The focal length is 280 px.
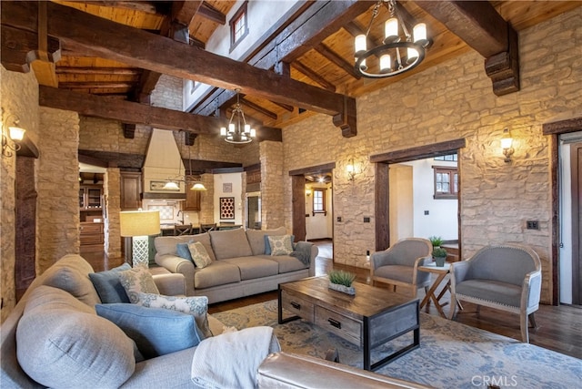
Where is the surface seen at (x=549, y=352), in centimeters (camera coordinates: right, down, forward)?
(221, 135, 243)

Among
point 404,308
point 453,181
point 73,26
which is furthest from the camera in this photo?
point 453,181

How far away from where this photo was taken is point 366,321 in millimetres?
2189

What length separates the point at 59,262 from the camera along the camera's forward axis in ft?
7.08

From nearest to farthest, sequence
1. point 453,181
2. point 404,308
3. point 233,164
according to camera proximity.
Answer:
point 404,308 < point 453,181 < point 233,164

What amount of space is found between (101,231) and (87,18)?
8744 mm

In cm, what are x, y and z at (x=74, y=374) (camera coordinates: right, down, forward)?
(-79, 65, 103)

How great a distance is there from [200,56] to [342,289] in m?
3.48

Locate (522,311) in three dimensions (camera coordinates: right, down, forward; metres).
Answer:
(2.14, 1.08, 2.63)

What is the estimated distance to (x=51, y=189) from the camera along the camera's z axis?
16.9 ft

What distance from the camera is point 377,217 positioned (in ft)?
18.3

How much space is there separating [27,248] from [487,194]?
269 inches

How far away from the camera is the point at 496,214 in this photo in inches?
157

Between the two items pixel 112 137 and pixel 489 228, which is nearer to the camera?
pixel 489 228

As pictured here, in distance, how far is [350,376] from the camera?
0.60 meters

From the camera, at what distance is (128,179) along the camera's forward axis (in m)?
8.41

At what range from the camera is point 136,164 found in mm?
8570

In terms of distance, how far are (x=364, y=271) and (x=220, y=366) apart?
187 inches

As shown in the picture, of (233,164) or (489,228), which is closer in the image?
(489,228)

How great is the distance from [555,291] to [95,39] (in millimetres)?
6225

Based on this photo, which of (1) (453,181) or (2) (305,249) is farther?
(1) (453,181)

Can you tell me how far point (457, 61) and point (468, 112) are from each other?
834 millimetres

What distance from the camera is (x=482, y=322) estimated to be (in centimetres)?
310
